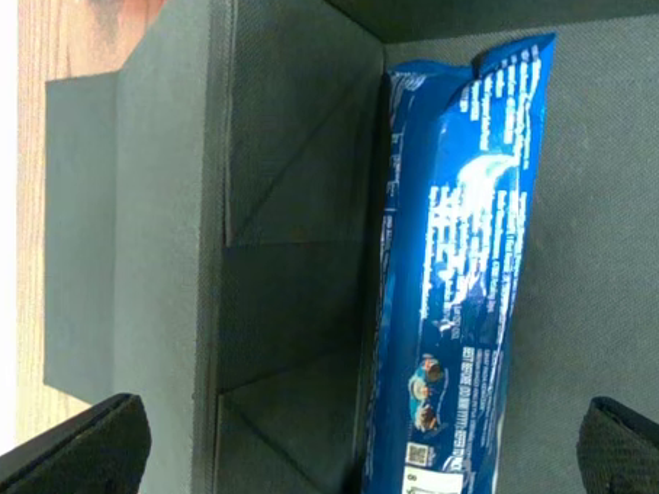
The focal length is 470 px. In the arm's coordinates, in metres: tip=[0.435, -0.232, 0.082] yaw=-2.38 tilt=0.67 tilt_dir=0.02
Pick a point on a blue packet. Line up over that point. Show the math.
Blue packet: pixel (466, 109)
Where the gripper would land: (437, 369)
Gap right in the image ~ 0.007 m
Gap up in the image ~ 0.073 m
Image right, in the arm's axes = (cos(yaw), sin(yaw)) = (cos(-2.38), sin(-2.38)) = (-0.724, -0.690)
Image up, in the arm's axes = (-sin(yaw), cos(yaw)) = (0.690, -0.724)
Move = gap right * image right + gap up * image up = 0.007 * (-0.724, -0.690) + 0.073 * (0.690, -0.724) = (0.045, -0.058) m
Target = tip + move = (0.435, -0.232) + (0.045, -0.058) = (0.480, -0.290) m
Distance to move = sqrt(0.045**2 + (-0.058)**2) = 0.073 m
Lined up before the move (within 0.02 m)? 0.073 >= 0.02, so no
